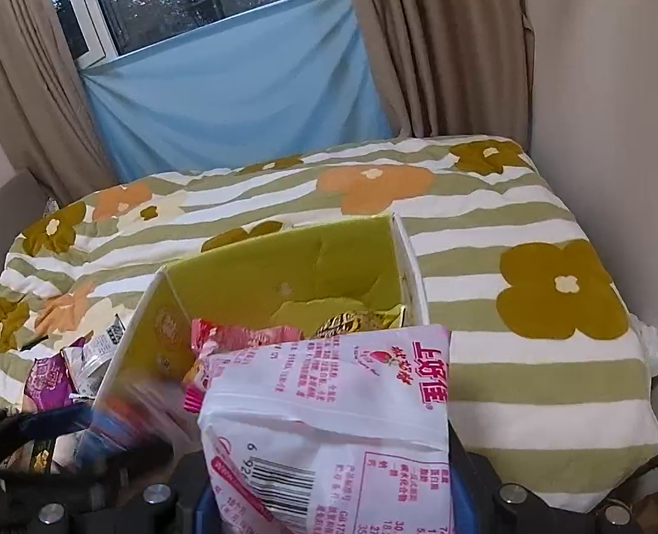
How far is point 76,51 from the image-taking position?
1183mm

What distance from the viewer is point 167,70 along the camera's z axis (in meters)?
1.309

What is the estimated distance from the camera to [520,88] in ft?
3.509

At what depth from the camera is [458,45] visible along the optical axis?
1104 millimetres

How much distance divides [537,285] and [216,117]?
136.3cm

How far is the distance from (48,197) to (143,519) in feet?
6.348

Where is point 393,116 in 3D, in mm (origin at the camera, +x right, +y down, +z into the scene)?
(231, -560, 1293)

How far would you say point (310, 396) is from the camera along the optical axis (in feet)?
0.291

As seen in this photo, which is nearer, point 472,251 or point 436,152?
point 472,251

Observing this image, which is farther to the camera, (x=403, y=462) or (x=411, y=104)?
(x=411, y=104)

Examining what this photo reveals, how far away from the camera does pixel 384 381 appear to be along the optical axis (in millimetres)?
93

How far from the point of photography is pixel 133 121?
1435 millimetres

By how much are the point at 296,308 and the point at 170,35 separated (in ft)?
4.750

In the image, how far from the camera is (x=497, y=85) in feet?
3.693

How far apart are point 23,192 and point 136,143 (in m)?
0.595

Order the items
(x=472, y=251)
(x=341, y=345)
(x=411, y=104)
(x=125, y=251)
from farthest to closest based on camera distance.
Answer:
(x=411, y=104) > (x=125, y=251) > (x=472, y=251) > (x=341, y=345)

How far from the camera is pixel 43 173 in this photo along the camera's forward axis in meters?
1.349

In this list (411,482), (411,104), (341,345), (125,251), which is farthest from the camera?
(411,104)

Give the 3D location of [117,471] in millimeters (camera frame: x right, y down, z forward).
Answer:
(-90, 83, 123)

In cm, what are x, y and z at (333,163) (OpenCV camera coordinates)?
(1.3, -31.9, 111.8)

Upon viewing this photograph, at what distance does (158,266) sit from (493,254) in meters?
0.831

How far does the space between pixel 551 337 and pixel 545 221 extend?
308 mm

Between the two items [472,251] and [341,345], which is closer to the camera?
[341,345]
